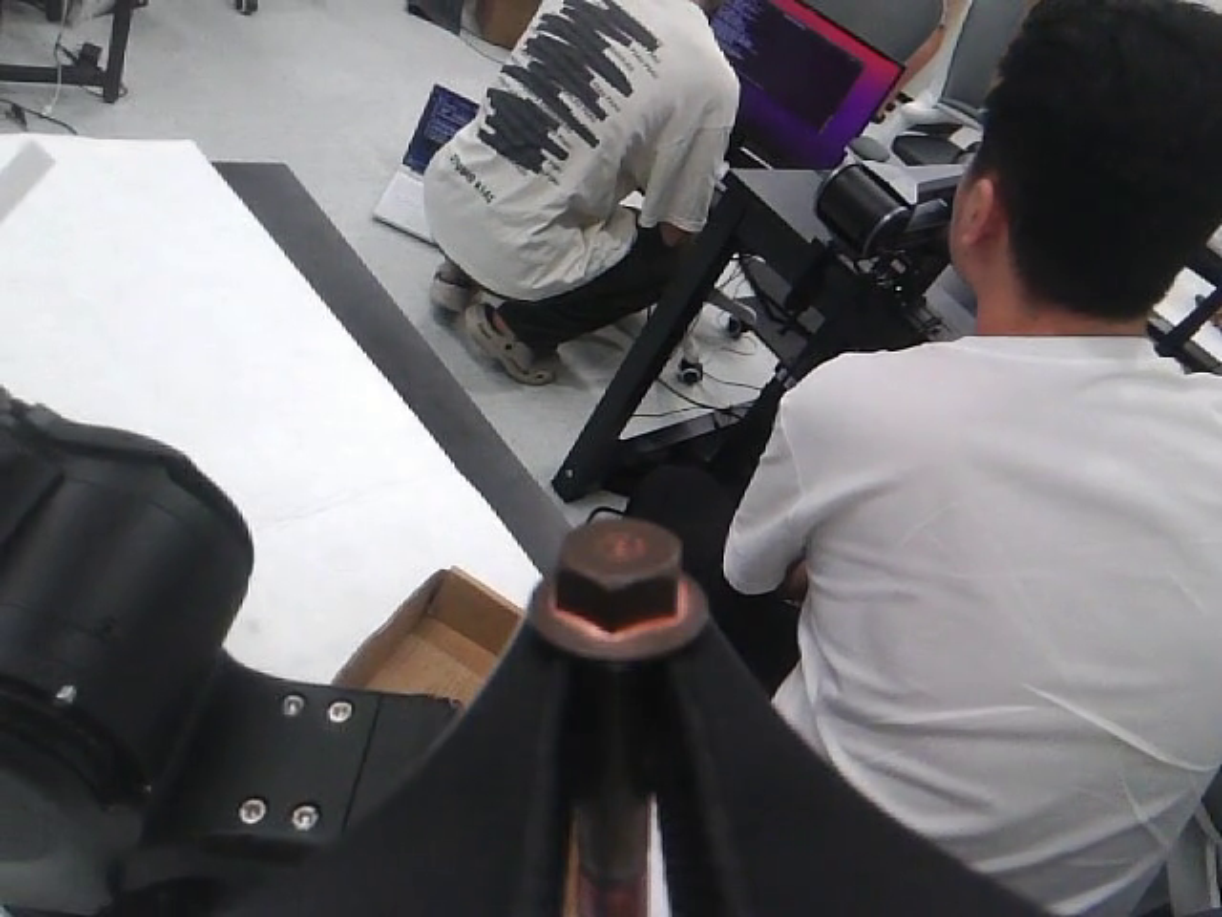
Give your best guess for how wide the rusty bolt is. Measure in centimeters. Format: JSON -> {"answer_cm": 1.3}
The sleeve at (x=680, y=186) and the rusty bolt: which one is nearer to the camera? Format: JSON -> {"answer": "rusty bolt"}
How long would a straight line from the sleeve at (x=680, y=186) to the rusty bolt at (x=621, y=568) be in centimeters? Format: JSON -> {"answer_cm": 173.5}
